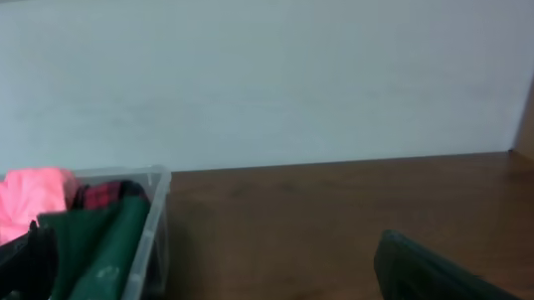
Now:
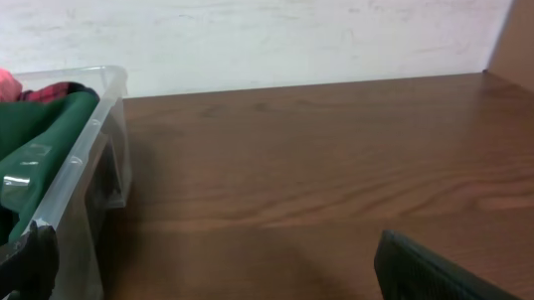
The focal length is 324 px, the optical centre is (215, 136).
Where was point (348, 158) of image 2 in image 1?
[373, 248]
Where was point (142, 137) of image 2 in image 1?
[178, 216]
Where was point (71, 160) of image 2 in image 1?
[133, 278]
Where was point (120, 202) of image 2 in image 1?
[160, 290]
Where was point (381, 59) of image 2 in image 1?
[403, 138]
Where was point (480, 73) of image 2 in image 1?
[506, 152]
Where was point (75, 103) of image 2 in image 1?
[130, 212]
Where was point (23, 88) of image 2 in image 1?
[81, 183]
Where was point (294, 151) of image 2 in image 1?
[321, 238]
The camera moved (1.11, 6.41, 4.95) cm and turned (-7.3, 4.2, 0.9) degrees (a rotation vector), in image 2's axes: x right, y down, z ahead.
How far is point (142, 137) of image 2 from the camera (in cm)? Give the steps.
Match in image 1: (178, 216)
Lens distortion: small
With the camera's turn undone = (178, 216) rotated by (7.3, -4.2, -0.9) degrees = (156, 175)
Parallax in y = 175 - 137 = 38 px
Pixels from centre = 175 - 136 = 39 px
Depth = (focal length · move down - pixels from centre · move ahead) / parallax = (324 · 6.41 - 39 · 4.95) / 38 = (2076.84 - 193.05) / 38 = 1883.79 / 38 = 49.6 cm
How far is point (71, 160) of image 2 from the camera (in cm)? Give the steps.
Match in image 1: (133, 278)
Lens distortion: small
With the camera's turn undone = (133, 278) rotated by (7.3, -4.2, -0.9) degrees = (114, 235)
Parallax in y = 235 - 160 = 75 px
Pixels from centre = 235 - 136 = 99 px
Depth = (focal length · move down - pixels from centre · move ahead) / parallax = (324 · 6.41 - 99 · 4.95) / 75 = (2076.84 - 490.05) / 75 = 1586.79 / 75 = 21.2 cm
